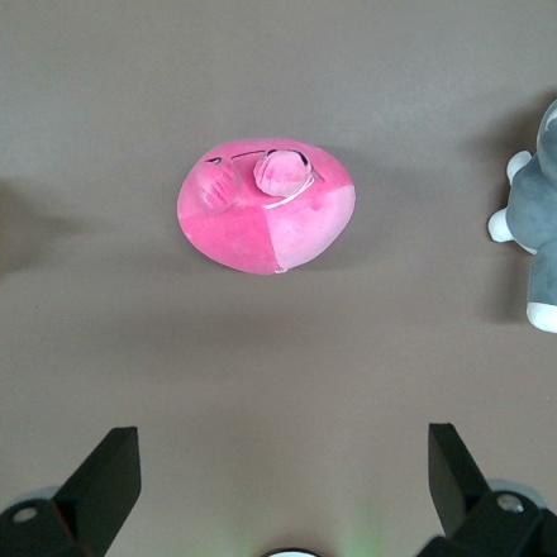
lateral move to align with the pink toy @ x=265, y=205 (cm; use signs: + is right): -4
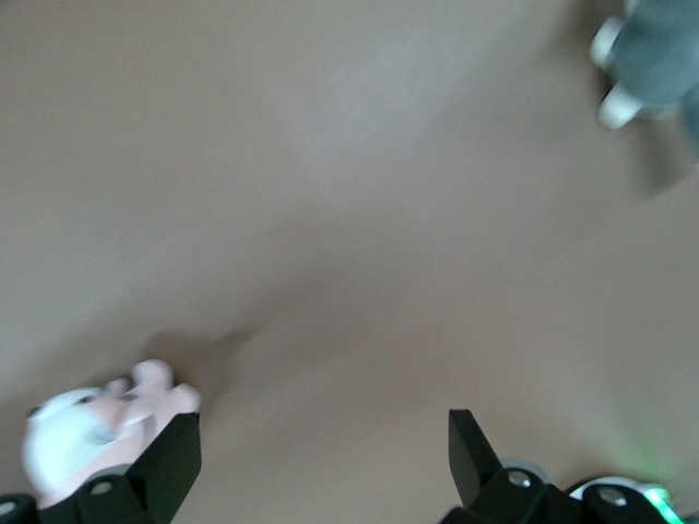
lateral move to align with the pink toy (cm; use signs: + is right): -25
